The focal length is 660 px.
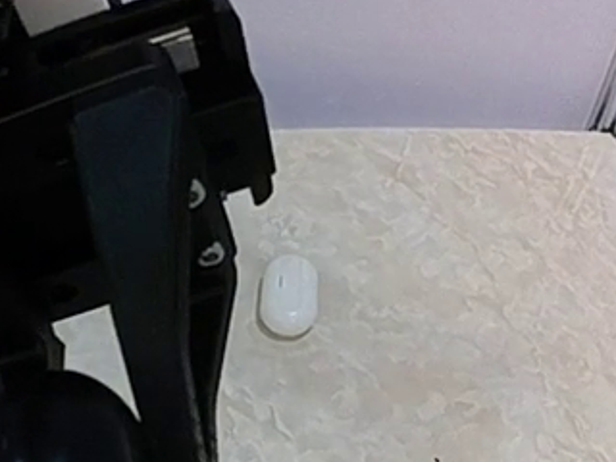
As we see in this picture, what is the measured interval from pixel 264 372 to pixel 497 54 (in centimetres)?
44.8

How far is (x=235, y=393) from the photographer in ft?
1.36

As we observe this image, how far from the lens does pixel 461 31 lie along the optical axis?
654 mm

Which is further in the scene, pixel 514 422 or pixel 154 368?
pixel 514 422

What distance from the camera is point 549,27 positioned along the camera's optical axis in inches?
26.23

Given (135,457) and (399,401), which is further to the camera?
(399,401)

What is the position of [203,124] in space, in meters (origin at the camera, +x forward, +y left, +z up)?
(0.140, 0.022, 0.023)

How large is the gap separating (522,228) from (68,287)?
19.10 inches

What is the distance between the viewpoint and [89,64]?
117mm

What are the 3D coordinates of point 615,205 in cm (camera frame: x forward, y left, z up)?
(61.4, -30.9, 3.0)

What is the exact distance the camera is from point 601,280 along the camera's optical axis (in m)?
0.54

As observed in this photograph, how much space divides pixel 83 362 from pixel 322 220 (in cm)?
22.7

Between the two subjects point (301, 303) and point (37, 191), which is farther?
point (301, 303)

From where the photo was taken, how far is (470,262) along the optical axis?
527 mm

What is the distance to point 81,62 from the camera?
4.63 inches

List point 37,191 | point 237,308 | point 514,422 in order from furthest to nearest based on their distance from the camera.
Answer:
point 237,308, point 514,422, point 37,191

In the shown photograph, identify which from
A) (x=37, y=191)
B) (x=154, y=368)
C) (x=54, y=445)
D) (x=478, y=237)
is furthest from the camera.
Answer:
(x=478, y=237)

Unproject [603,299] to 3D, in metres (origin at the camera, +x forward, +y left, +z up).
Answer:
(0.518, -0.251, -0.053)

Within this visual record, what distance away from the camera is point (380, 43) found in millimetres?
648

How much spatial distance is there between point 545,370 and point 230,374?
23.1cm

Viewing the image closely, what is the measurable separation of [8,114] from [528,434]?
401mm

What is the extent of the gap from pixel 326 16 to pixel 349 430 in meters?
0.40

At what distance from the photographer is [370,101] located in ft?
2.28
